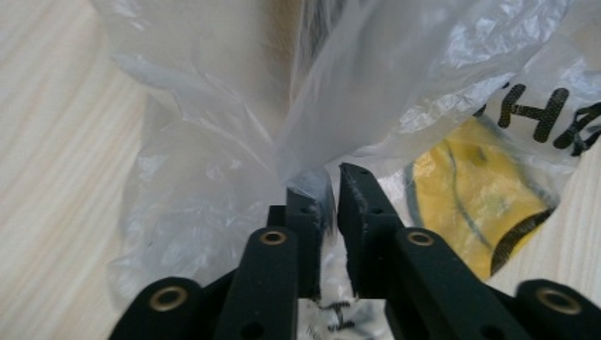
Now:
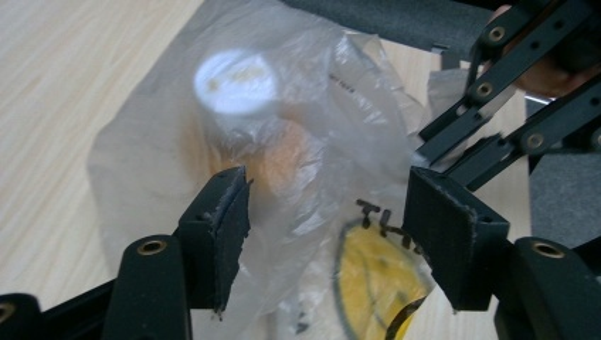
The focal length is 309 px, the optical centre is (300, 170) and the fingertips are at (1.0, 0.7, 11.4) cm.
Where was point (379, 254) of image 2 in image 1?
[472, 139]
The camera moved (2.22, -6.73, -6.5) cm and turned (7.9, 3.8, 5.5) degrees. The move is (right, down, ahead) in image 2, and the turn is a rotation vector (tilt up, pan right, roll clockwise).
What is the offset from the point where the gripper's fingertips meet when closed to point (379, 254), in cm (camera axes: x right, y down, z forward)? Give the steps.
In image 1: (472, 139)
Lens distortion: small
Corrected for the turn = (472, 139) rotated by (-7.9, -3.8, -5.5) degrees = (443, 167)
Shift in y = 167 − 254 = -87 px
Pixels from centre = 167 − 170 = -3 px
Depth = (focal length × move down − pixels from centre × move ahead) ÷ shift = (309 × (-6.73) − (-3) × (-6.5)) ÷ (-87) = (-2079.57 − 19.5) ÷ (-87) = -2099.07 ÷ (-87) = 24.1 cm
Right of the camera = (x − centre x) × depth ÷ focal length = (379 − 300) × 24.1 ÷ 309 = 6.2 cm
Down from the camera = (y − centre y) × depth ÷ focal length = (254 − 170) × 24.1 ÷ 309 = 6.6 cm
Offset = (right, down, depth) − fingertips = (6.2, 6.6, 24.1) − (1.0, 0.7, 11.4) = (5.2, 5.9, 12.7) cm
If I closed now, would that point be between the fingertips? no
